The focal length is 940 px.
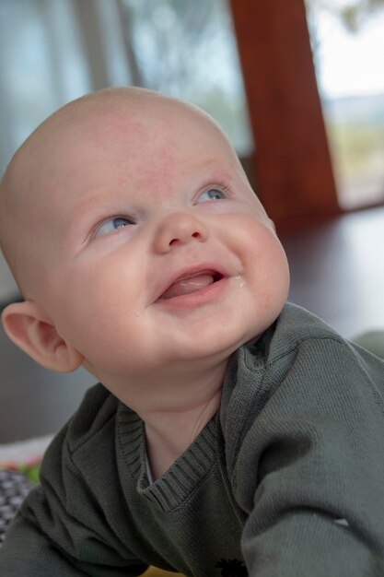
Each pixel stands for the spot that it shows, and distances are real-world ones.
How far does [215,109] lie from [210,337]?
4246 mm

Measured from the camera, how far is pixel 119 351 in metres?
0.72

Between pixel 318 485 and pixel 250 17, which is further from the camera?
pixel 250 17

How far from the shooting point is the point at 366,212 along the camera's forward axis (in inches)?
178

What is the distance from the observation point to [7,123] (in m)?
4.09

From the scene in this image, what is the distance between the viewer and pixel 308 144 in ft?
15.2

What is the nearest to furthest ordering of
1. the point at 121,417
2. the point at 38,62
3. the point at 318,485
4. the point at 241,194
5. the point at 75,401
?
the point at 318,485 < the point at 241,194 < the point at 121,417 < the point at 75,401 < the point at 38,62

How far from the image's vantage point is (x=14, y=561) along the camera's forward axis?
2.99 feet

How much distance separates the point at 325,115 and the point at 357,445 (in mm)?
4165

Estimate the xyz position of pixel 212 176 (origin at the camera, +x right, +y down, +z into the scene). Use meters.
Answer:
(0.02, -0.09, 0.76)

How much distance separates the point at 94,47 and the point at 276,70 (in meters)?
0.90

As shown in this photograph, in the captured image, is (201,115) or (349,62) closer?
(201,115)

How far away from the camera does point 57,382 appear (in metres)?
2.13

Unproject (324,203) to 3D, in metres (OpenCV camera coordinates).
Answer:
(0.65, -0.42, 4.64)

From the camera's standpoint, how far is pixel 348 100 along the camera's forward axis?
4703mm

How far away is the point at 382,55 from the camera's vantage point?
186 inches

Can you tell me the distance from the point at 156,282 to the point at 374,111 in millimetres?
4257

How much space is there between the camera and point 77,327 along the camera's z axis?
76cm

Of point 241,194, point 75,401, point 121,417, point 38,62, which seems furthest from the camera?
point 38,62

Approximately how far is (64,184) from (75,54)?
388 cm

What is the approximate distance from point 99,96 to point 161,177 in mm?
112

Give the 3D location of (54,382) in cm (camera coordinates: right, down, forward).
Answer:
(-31, 21, 214)

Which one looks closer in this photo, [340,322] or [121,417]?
[121,417]
